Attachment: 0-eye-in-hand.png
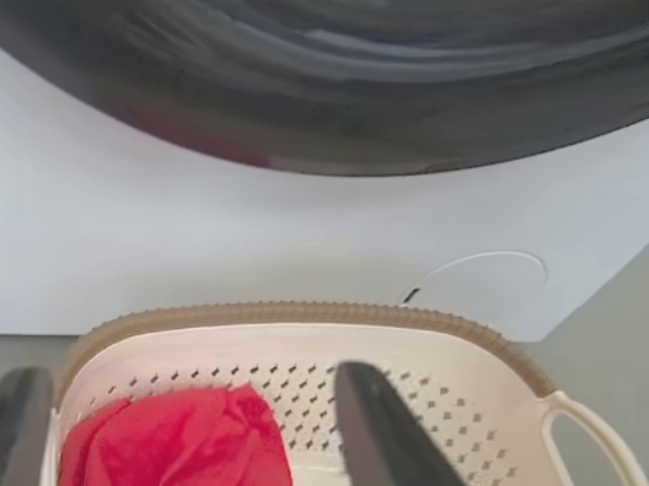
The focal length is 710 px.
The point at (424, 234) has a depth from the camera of 46.9 cm.
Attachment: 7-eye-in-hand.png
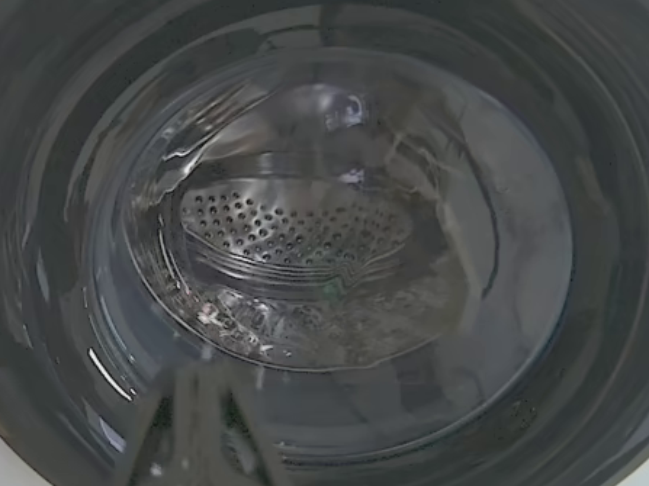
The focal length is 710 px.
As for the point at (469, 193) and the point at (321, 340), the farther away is the point at (321, 340).
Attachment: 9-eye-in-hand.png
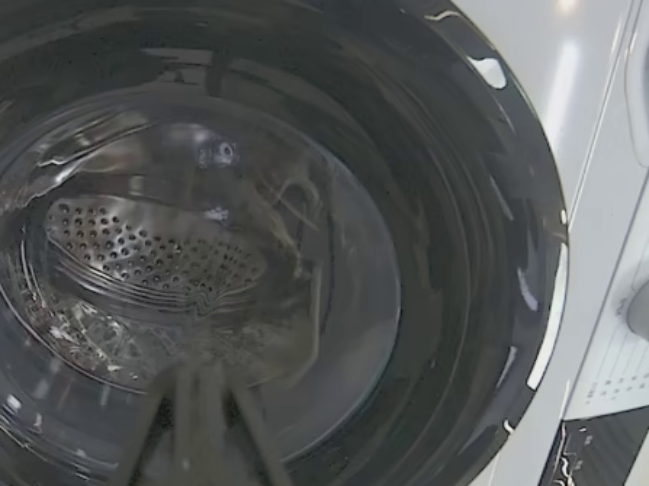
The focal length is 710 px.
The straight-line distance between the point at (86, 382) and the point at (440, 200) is 29.8 cm.
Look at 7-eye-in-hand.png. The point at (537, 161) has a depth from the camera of 42.1 cm.
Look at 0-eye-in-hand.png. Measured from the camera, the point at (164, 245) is 42.0 cm away.
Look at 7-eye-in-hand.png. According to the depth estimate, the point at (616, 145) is 39.3 cm from the camera.
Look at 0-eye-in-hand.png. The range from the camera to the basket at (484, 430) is 46.3 cm.
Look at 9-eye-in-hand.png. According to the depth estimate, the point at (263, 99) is 39.4 cm from the camera.
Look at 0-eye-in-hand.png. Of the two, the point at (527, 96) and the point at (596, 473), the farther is the point at (596, 473).
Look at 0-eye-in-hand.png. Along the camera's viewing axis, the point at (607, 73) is 34.9 cm out.
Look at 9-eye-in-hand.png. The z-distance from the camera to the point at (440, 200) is 41.7 cm.
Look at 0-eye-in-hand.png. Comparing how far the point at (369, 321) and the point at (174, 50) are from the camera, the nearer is the point at (174, 50).
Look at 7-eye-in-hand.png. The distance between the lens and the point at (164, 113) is 41.2 cm.
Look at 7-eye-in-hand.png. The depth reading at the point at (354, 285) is 51.1 cm.
